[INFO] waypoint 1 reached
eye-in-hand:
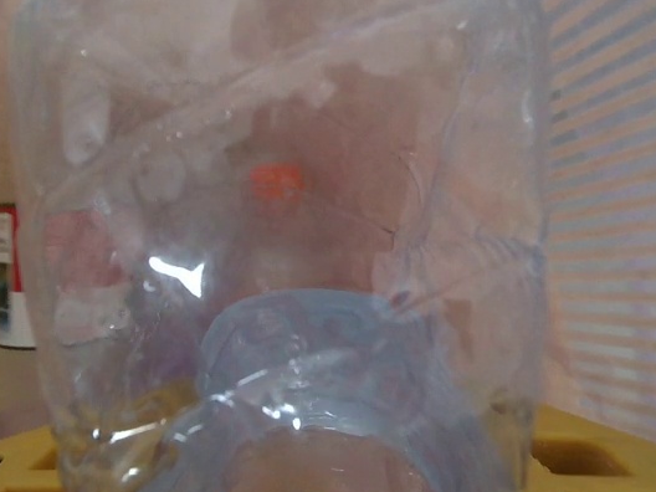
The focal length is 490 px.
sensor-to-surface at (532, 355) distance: 34.5 cm
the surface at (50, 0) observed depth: 28.9 cm
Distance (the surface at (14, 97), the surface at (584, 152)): 39.9 cm
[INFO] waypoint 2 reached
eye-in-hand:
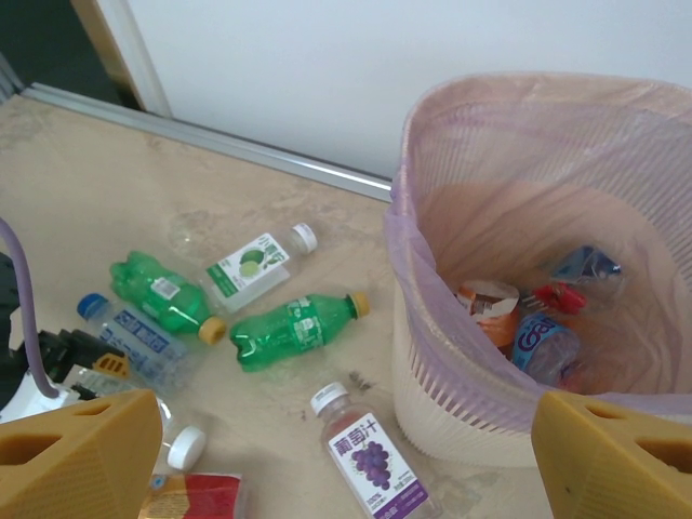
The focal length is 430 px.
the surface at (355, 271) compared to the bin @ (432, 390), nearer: the bin @ (432, 390)
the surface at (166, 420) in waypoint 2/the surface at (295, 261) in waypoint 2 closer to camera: the surface at (166, 420) in waypoint 2
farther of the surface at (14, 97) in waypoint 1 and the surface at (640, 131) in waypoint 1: the surface at (640, 131) in waypoint 1
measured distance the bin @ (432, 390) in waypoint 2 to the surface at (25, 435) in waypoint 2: 23.1 cm
